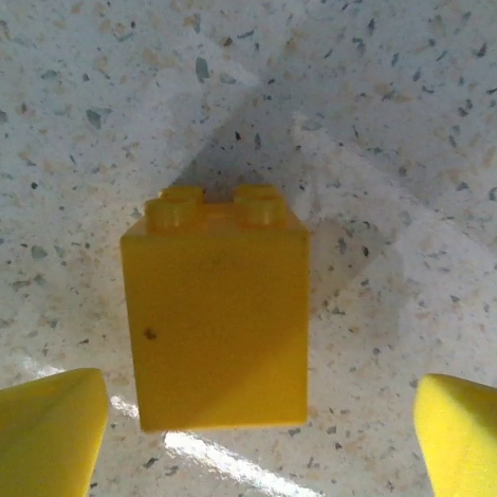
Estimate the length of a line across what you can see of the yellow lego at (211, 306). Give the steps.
Physical span ≈ 3.1 cm
Edges: (128, 310), (307, 302)
Apparent span = √((307 - 128)² + (310 - 302)²) = 179 px
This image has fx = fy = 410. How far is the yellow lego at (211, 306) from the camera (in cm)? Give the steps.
Depth = focal length · physical span / apparent span = 410 · 3.1 / 179 = 7.1 cm
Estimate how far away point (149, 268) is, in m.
0.069
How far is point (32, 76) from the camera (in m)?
0.090
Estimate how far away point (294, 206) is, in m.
0.100
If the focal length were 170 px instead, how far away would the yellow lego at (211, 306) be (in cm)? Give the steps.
Depth = focal length · physical span / apparent span = 170 · 3.1 / 179 = 2.9 cm
